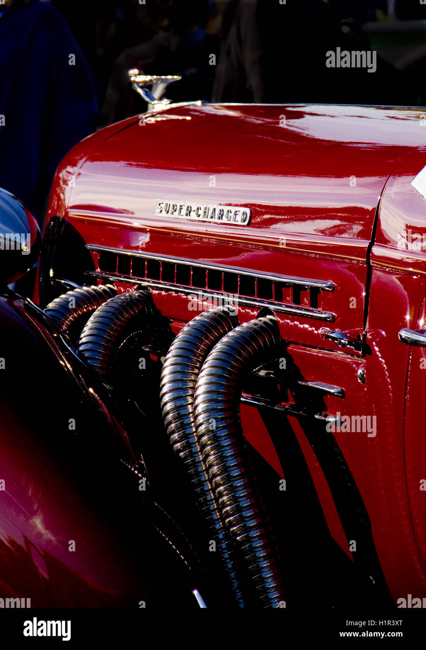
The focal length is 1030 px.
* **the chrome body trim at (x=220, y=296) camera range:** 7.7 ft
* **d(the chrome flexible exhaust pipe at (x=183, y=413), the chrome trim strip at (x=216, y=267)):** 1.2 ft
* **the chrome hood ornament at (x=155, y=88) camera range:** 10.1 ft
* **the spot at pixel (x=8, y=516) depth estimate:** 6.3 ft
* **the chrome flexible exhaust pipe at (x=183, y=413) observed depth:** 7.2 ft
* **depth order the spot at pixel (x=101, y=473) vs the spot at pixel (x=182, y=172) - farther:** the spot at pixel (x=182, y=172)
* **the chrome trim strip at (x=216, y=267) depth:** 7.7 ft
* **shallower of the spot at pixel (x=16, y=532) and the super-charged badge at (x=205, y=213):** the spot at pixel (x=16, y=532)
